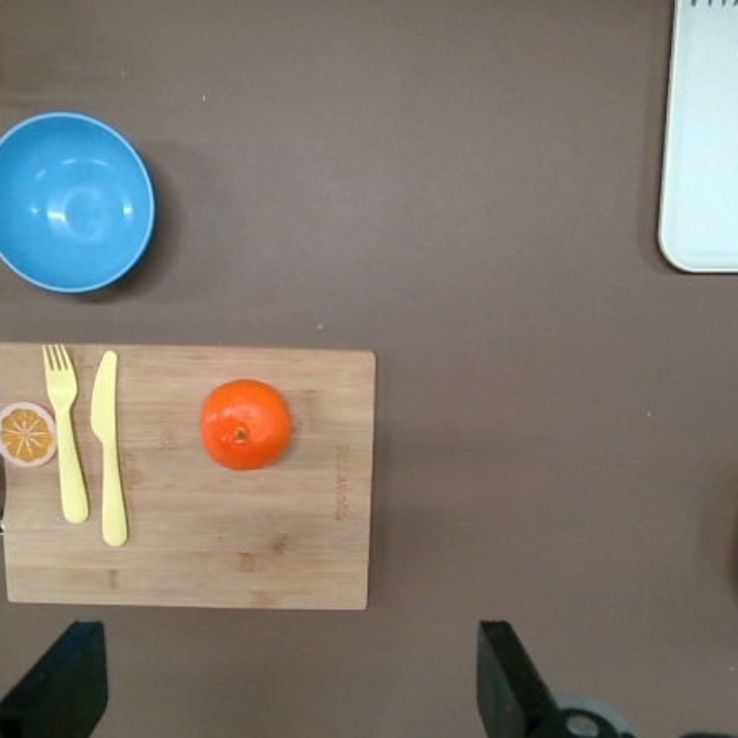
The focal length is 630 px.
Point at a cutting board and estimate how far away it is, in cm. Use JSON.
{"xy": [275, 535], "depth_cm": 57.0}
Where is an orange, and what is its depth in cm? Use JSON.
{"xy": [247, 423], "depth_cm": 49.9}
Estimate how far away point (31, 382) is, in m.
0.545
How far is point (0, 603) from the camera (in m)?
0.589
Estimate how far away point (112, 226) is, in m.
0.529
